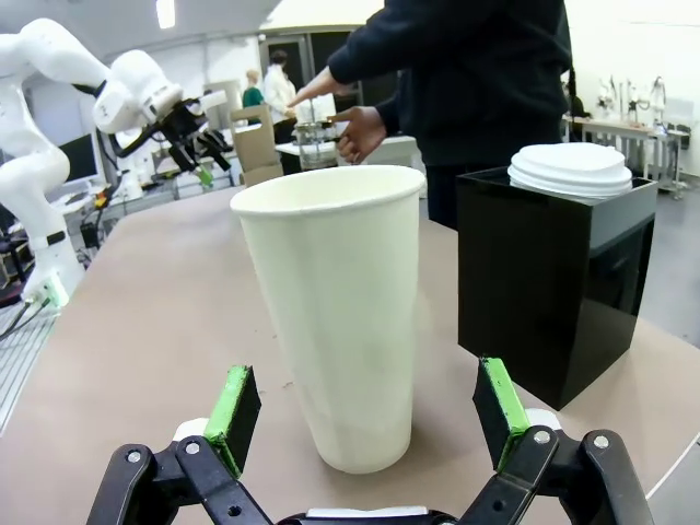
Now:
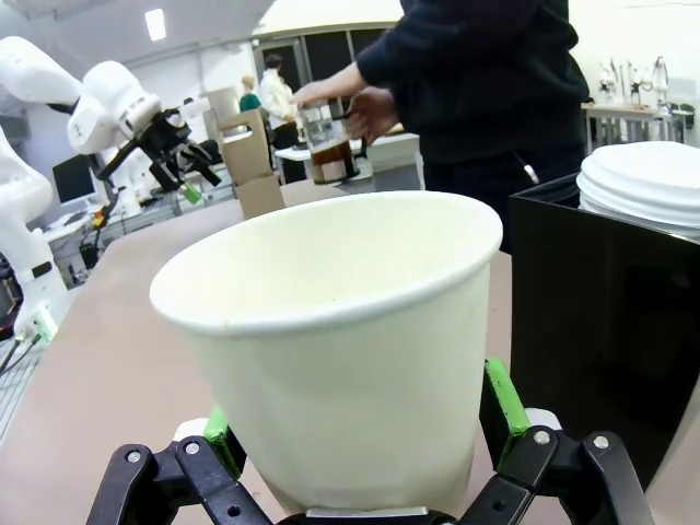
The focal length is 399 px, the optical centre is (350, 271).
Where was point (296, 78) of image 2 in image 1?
[300, 75]
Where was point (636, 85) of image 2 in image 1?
[633, 103]
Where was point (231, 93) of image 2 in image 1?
[234, 86]
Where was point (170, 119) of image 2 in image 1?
[190, 108]
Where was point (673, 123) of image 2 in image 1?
[668, 142]
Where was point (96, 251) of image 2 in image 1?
[96, 231]
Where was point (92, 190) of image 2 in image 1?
[94, 172]
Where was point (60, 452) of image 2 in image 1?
[88, 378]
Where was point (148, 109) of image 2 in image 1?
[171, 97]
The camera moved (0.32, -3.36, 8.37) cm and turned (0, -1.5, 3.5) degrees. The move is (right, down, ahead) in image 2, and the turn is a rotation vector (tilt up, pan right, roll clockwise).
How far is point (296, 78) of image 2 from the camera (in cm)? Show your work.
In image 1: (300, 75)
Lens distortion: too large to triangulate
Depth by eye ≈ 626.0 cm
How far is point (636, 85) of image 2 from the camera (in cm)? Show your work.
In image 1: (633, 103)
Lens distortion: too large to triangulate
Depth by eye ≈ 347.8 cm
